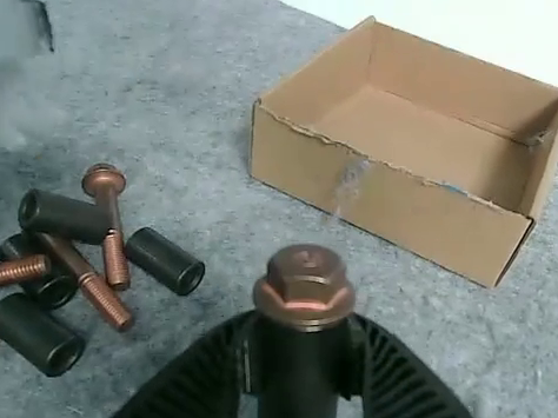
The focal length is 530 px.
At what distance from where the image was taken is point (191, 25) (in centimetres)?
44.3

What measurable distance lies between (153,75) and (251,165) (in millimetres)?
123

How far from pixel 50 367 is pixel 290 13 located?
0.377m

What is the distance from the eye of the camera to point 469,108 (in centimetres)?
36.1

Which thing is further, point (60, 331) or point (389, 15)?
point (389, 15)

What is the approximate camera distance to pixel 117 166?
30.4cm

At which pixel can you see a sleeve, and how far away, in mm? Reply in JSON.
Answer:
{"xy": [294, 400], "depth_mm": 107}

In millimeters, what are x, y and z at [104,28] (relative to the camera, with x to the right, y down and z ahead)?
(-131, -136, 422)

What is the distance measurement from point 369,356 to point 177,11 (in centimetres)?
41.6

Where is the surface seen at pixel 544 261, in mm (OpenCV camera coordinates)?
(147, 29, 281)

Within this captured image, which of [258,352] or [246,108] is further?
[246,108]

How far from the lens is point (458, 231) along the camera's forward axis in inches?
9.75

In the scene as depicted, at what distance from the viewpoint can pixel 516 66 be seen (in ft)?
1.347

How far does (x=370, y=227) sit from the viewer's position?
27.5 centimetres

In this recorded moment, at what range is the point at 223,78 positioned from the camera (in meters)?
0.389

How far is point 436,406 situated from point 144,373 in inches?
5.90

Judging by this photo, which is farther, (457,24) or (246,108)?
(457,24)

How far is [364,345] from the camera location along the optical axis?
10.7cm
